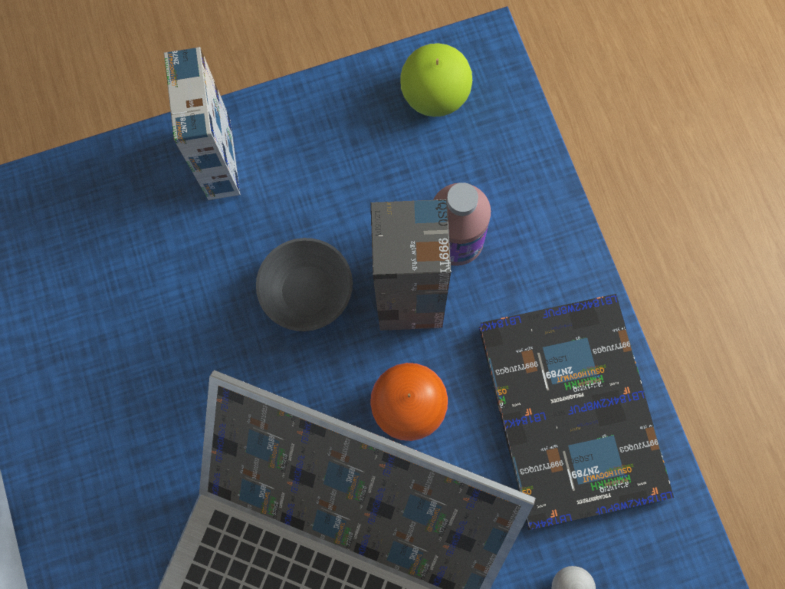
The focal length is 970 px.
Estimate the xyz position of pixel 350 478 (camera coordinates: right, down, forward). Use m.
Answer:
(-0.039, 0.170, 0.896)

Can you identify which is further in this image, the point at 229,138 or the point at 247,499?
the point at 229,138

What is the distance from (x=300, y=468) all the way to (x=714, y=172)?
114.2 centimetres

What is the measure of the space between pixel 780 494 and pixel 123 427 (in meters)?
1.11

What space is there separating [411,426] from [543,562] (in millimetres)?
198

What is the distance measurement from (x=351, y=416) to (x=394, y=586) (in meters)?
0.18

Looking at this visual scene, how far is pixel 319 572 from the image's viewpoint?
0.97m

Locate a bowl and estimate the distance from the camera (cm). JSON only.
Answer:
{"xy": [303, 284], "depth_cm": 106.0}

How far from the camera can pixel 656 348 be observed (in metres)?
1.67

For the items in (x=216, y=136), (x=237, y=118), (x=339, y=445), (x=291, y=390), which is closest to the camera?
(x=339, y=445)

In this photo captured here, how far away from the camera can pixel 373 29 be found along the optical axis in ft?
6.03

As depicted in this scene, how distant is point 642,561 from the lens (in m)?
0.98

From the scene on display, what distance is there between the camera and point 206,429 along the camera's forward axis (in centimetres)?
92.2

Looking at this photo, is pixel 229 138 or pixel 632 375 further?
pixel 229 138

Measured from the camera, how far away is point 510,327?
1.03 metres

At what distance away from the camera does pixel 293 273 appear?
41.85 inches

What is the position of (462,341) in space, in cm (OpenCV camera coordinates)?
(7.6, 5.1, 104.5)

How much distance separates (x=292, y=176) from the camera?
1.10 meters
